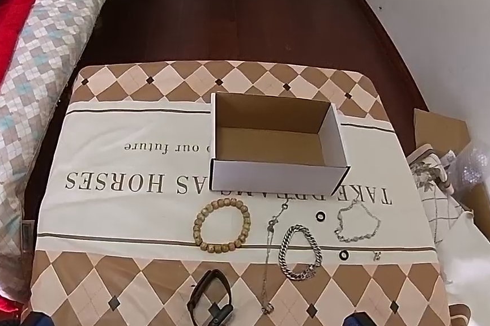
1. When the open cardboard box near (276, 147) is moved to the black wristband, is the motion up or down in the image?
Down.
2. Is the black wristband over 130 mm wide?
No.
